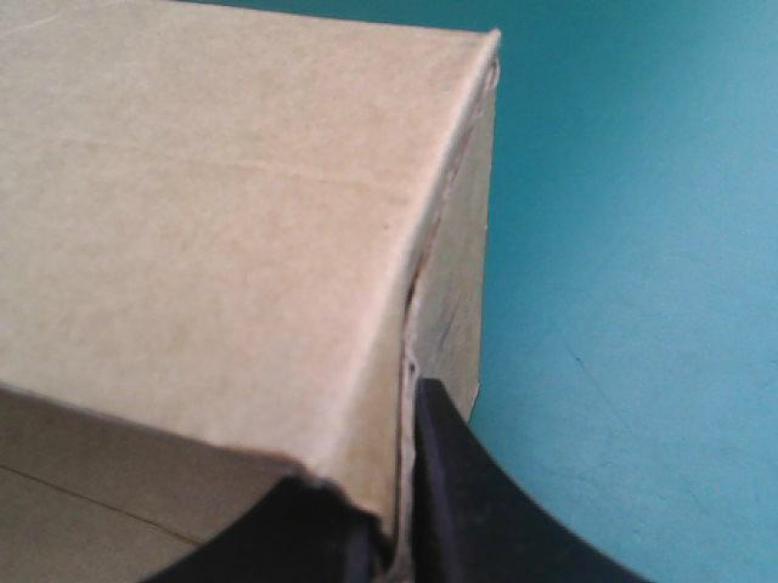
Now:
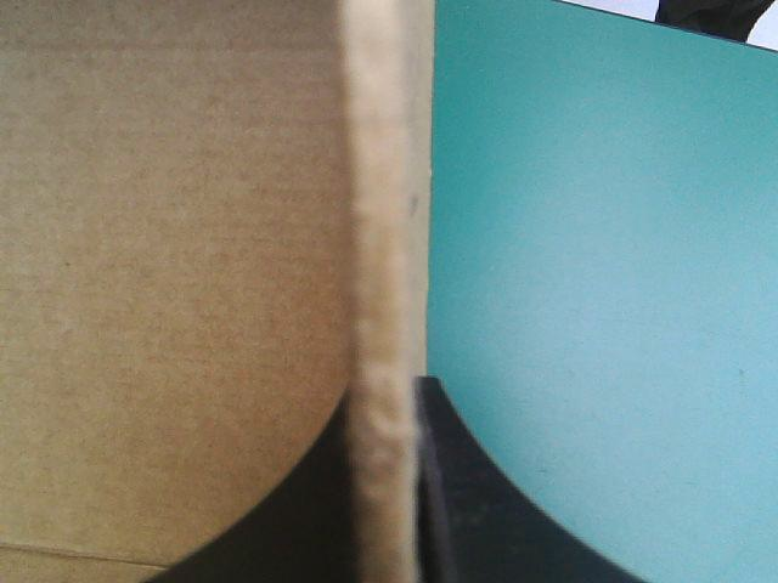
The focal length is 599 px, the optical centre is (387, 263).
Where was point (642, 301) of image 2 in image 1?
out of view
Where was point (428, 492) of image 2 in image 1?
on the gripper
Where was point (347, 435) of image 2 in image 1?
on the gripper
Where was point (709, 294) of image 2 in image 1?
out of view
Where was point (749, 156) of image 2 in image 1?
out of view
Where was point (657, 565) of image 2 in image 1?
out of view
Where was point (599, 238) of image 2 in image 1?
out of view
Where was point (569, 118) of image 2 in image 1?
out of view
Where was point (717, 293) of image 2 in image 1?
out of view
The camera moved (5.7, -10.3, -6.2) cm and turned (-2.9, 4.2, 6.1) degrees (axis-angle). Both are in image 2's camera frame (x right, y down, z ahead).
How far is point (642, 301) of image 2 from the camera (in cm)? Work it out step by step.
In image 1: out of view, so can't triangulate
Depth ≈ 34.6 cm
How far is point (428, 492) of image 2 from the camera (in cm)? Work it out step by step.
In image 1: it moves with the camera, so can't triangulate
Depth ≈ 8.0 cm
